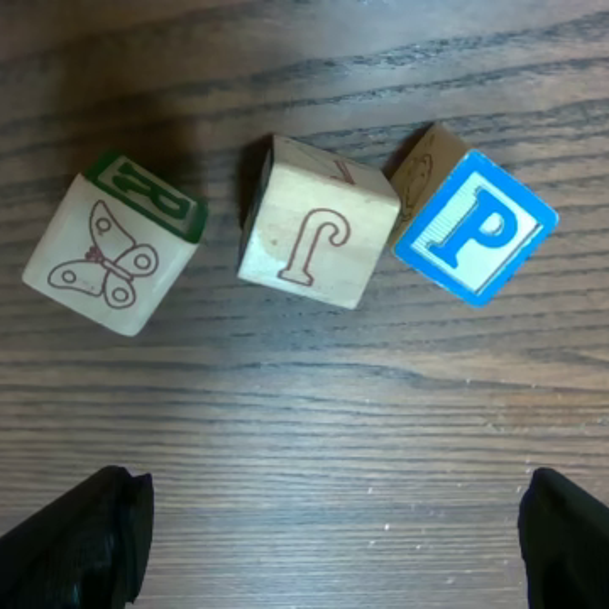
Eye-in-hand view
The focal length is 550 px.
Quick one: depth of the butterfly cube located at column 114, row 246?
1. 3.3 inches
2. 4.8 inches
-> 2
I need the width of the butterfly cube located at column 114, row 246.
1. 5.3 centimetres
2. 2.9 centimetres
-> 2
